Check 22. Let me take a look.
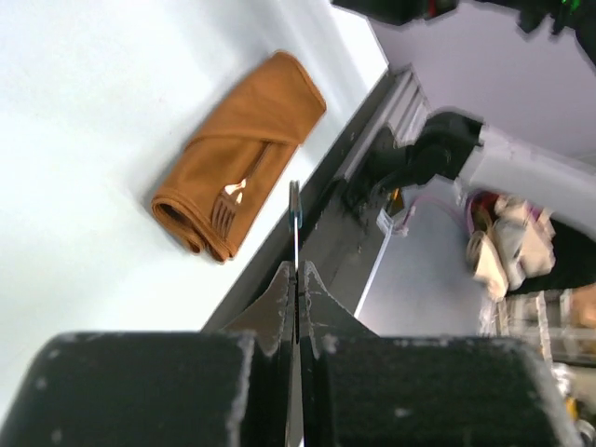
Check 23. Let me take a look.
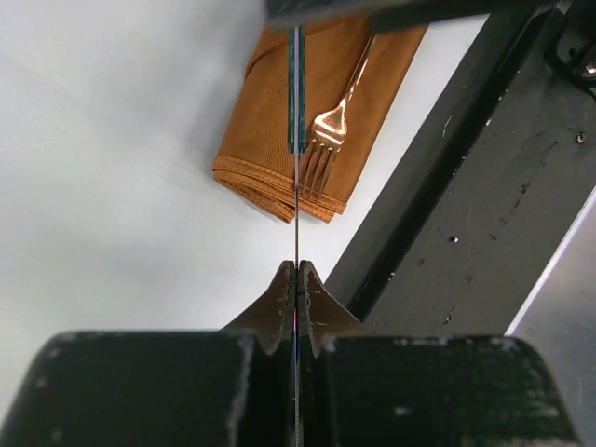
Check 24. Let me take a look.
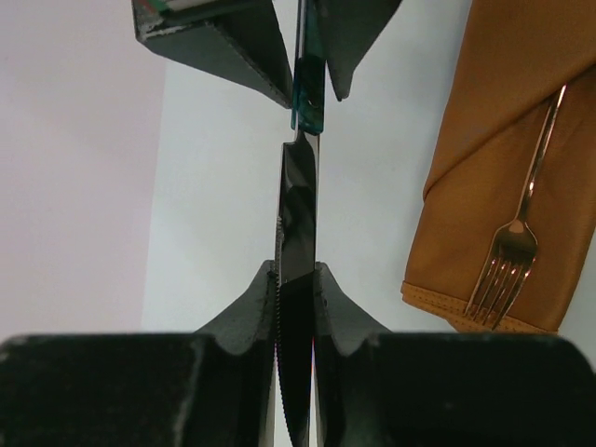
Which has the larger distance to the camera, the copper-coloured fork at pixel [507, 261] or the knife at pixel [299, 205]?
copper-coloured fork
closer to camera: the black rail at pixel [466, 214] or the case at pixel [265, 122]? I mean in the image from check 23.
case
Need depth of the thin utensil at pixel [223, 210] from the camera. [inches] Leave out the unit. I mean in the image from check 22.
12.7
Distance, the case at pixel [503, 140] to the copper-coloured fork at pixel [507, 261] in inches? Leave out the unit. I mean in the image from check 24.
2.7
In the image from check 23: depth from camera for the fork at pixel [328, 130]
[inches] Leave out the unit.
9.1
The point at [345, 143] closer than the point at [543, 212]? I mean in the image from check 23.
yes
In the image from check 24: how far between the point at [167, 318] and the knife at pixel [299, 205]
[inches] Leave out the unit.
25.2
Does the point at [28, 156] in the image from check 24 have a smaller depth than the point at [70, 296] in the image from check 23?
no
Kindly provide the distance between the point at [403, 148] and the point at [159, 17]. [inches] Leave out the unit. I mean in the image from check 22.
12.8
